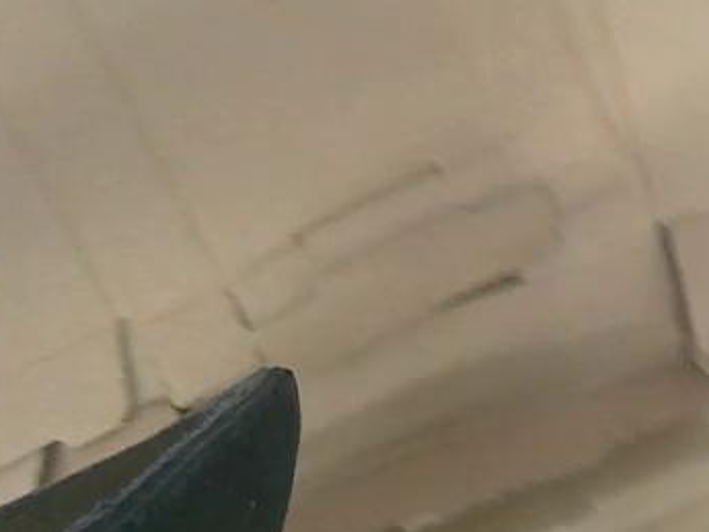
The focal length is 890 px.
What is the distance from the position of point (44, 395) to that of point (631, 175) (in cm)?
15.2

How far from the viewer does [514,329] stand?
224mm

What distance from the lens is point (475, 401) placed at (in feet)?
0.737

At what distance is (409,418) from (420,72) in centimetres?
8.7

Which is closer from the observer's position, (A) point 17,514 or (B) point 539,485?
(A) point 17,514

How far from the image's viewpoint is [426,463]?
0.733ft

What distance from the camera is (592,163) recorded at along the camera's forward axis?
0.733ft

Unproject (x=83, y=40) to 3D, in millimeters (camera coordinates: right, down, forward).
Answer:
(-61, -52, 222)

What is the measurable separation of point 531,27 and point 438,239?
59 millimetres

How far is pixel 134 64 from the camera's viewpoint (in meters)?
0.223

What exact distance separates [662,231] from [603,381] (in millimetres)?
42

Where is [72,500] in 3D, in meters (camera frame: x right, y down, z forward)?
(-0.029, 0.025, 0.099)

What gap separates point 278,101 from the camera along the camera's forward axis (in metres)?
0.225

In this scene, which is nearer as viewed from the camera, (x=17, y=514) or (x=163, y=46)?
(x=17, y=514)

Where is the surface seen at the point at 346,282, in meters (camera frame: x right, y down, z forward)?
(-0.001, 0.004, 0.224)

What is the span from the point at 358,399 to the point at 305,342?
0.019m

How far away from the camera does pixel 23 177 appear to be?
0.221 metres

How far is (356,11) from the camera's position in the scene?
0.737ft

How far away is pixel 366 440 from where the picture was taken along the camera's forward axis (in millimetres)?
225

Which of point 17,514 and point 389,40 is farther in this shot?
point 389,40
